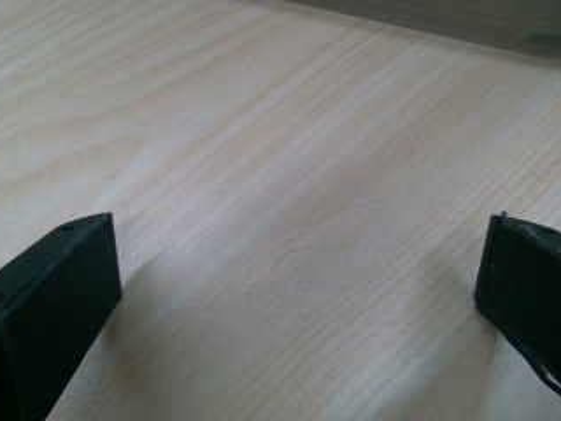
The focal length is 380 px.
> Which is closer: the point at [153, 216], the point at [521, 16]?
The point at [153, 216] is closest.
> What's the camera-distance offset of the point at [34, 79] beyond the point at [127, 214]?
My estimate is 2.2 cm.
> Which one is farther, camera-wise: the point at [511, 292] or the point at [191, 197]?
The point at [191, 197].
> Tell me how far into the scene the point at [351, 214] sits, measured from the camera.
Estimated at 11.0 cm.
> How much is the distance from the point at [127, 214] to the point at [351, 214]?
Around 6.4 cm, point to point.
